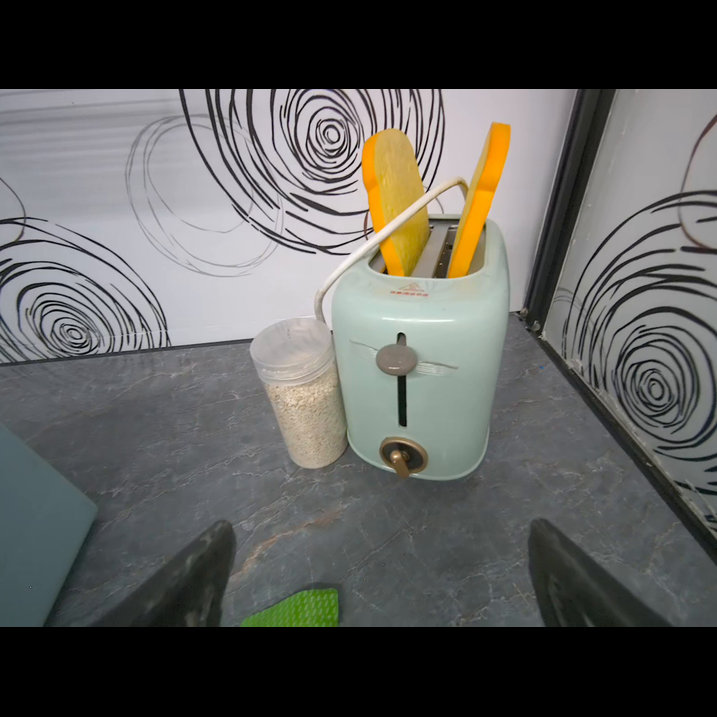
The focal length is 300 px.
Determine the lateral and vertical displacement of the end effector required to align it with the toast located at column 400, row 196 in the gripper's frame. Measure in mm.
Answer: 13 mm right, 88 mm up
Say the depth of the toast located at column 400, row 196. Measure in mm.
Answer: About 254 mm
